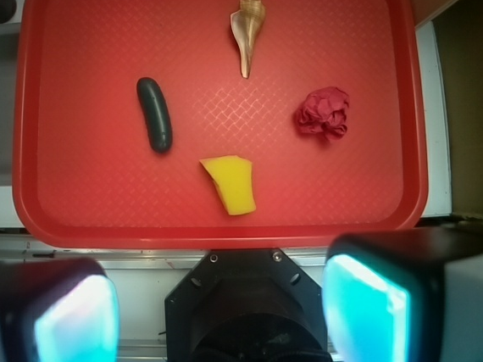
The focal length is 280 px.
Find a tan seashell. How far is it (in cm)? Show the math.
Position in the image: (247, 20)
Edge pixels: (231, 27), (257, 34)
Apparent size = √((257 − 231)² + (34 − 27)²) = 27 px
Actual size ≈ 2.9 cm
Depth = focal length × actual size / apparent size = 280 × 2.9 / 27 = 30.1 cm
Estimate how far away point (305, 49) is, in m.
0.315
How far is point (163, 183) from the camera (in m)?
0.301
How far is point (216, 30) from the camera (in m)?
0.315
